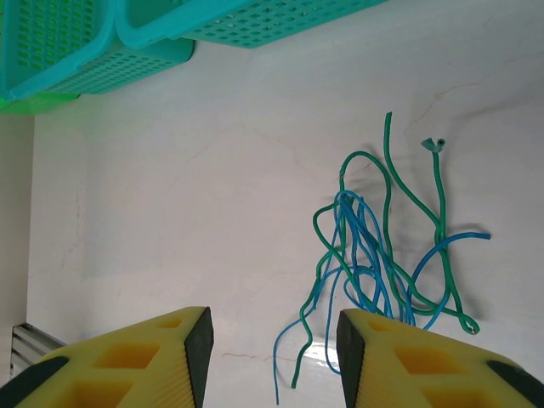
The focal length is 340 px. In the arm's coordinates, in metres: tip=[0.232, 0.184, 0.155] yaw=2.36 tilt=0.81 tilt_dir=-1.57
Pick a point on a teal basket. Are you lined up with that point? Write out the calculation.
Teal basket: at (240, 23)
Going straight down, the gripper lands at: (409, 273)
Error right in the picture ≈ -0.088 m
Error up in the picture ≈ 0.164 m
Picture right, in the arm's axes = (cos(yaw), sin(yaw)) = (cos(2.36), sin(2.36)) = (-0.710, 0.704)
Picture up, in the arm's axes = (-sin(yaw), cos(yaw)) = (-0.704, -0.710)
Move = error right * picture right + error up * picture up = -0.088 * (-0.710, 0.704) + 0.164 * (-0.704, -0.710) = (-0.053, -0.178) m
Target = tip + move = (0.232, 0.184) + (-0.053, -0.178) = (0.179, 0.006) m
Length of the move = sqrt((-0.053)^2 + (-0.178)^2) = 0.186 m
Lined up (within 0.02 m)? 0.186 >= 0.02, so no
